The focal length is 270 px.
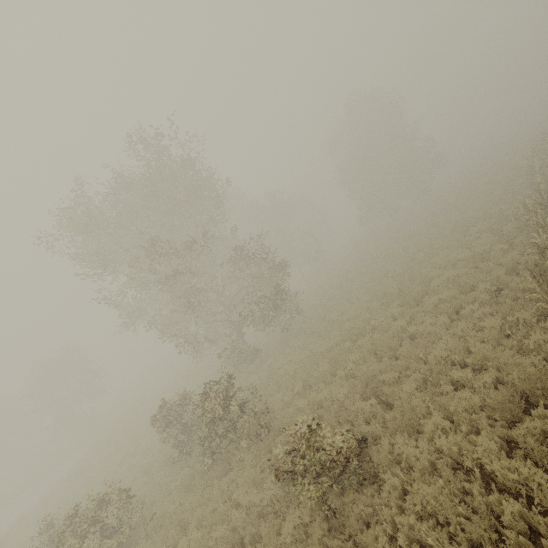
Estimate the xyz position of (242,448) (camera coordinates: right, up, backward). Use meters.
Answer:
(-1.20, -6.67, -10.48)

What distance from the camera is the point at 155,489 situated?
12047mm

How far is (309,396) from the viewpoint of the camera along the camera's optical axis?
36.4 feet

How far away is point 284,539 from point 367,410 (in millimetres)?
3798

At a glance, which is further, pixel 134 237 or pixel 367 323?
pixel 134 237

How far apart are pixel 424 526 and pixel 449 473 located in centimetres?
105

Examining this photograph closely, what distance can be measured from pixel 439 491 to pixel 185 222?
2252 centimetres

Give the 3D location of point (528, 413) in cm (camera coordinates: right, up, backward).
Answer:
(549, -302, -591)

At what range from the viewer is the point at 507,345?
7465mm

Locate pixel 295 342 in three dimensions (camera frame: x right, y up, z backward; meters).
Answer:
(1.42, -4.44, -17.88)

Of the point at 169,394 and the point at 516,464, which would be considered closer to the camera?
the point at 516,464

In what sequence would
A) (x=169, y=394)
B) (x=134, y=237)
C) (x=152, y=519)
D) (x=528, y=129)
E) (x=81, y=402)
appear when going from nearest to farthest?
(x=152, y=519), (x=134, y=237), (x=169, y=394), (x=81, y=402), (x=528, y=129)

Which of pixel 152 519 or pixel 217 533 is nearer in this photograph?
pixel 217 533

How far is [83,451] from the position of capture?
29.5 metres

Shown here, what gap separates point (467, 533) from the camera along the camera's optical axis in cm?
459

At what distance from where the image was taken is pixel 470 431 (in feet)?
20.4

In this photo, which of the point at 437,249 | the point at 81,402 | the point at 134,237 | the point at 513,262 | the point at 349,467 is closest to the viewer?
the point at 349,467
